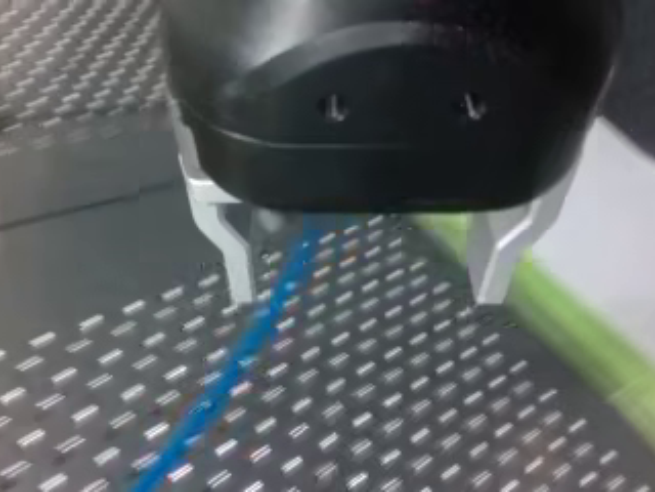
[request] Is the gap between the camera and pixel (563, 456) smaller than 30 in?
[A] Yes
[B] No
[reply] [A] Yes
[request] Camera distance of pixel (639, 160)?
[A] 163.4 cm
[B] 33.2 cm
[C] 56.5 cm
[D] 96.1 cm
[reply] [C] 56.5 cm
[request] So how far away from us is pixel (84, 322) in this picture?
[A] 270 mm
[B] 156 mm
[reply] [A] 270 mm
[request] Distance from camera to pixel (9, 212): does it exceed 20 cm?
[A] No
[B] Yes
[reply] [B] Yes
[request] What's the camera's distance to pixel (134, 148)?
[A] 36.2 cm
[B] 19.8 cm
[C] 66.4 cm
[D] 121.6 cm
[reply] [A] 36.2 cm
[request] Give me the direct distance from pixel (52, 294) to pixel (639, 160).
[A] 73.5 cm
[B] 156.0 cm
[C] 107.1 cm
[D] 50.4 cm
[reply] [D] 50.4 cm
